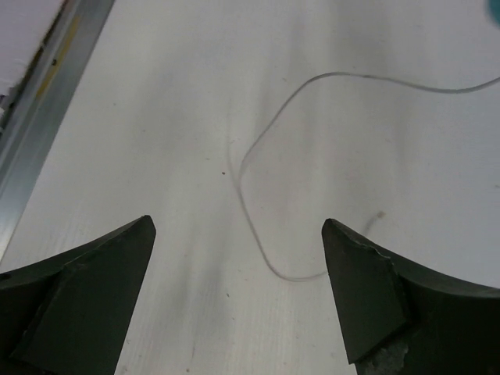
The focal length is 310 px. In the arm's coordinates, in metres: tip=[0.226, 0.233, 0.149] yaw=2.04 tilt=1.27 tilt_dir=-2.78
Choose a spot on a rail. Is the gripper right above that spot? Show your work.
Rail: pixel (47, 86)
Spot straight below the gripper: (192, 261)
Error right in the image ≈ -0.145 m
Error up in the image ≈ 0.151 m
Image right, in the arm's axes = (cos(yaw), sin(yaw)) = (cos(2.04), sin(2.04)) = (-0.452, 0.892)
Image up, in the arm's axes = (-sin(yaw), cos(yaw)) = (-0.892, -0.452)
Move = error right * image right + error up * image up = -0.145 * (-0.452, 0.892) + 0.151 * (-0.892, -0.452) = (-0.069, -0.198) m
Goal = tip + move = (0.226, 0.233) + (-0.069, -0.198) = (0.157, 0.035) m
Distance to move = sqrt((-0.069)^2 + (-0.198)^2) = 0.210 m
Lined up (within 0.02 m)? 0.210 >= 0.02, so no
